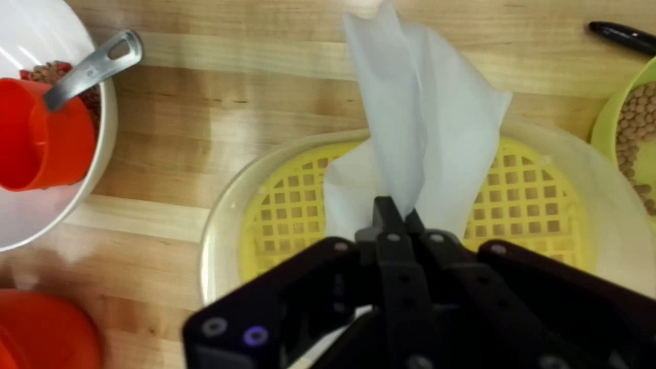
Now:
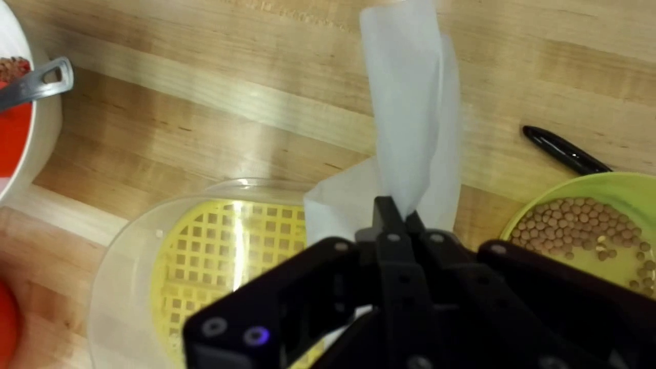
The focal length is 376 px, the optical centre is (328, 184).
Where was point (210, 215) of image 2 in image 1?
[290, 178]
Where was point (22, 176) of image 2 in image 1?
[99, 167]
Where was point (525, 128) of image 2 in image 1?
[591, 24]
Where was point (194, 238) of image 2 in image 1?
[278, 205]
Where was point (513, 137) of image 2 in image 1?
[579, 37]
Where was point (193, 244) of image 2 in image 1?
[278, 211]
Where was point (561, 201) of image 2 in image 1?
[643, 86]
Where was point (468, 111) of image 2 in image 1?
[528, 21]
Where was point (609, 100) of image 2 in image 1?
out of view
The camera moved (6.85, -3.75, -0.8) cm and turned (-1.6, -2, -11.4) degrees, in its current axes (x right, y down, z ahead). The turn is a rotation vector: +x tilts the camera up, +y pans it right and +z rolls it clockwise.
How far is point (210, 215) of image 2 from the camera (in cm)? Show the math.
Same point in image 1: (290, 178)
Lens distortion: small
Corrected for the turn = (290, 178) rotated by (1.6, 2, 11.4) degrees = (306, 162)
Shift in x = 306 - 210 = 96 px
Pixels from centre = 306 - 328 = -22 px
Depth = (focal length · move right - pixels from centre · move ahead) / shift = (376 · 6.85 - (-22) · (-0.8)) / 96 = (2575.6 - 17.6) / 96 = 2558 / 96 = 26.6 cm
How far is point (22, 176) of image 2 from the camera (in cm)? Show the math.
Same point in image 1: (99, 167)
Lens distortion: small
Corrected for the turn = (99, 167) rotated by (1.6, 2, 11.4) degrees = (125, 114)
Shift in x = 125 - 22 = 103 px
Pixels from centre = 125 - 328 = -203 px
Depth = (focal length · move right - pixels from centre · move ahead) / shift = (376 · 6.85 - (-203) · (-0.8)) / 103 = (2575.6 - 162.4) / 103 = 2413.2 / 103 = 23.4 cm
